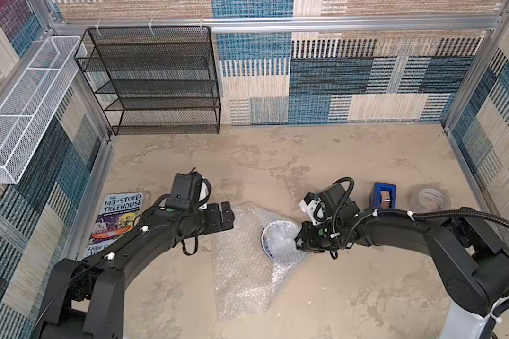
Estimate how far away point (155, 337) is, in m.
0.820
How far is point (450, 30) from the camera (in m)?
1.004
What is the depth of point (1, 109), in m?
0.736
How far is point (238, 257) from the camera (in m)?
0.925
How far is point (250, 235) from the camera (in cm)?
98.0
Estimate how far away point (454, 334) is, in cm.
60.1
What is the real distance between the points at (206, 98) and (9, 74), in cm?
52.5
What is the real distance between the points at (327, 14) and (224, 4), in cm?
27.3
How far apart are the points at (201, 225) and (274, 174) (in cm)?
36.8
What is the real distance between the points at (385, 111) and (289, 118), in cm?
33.2
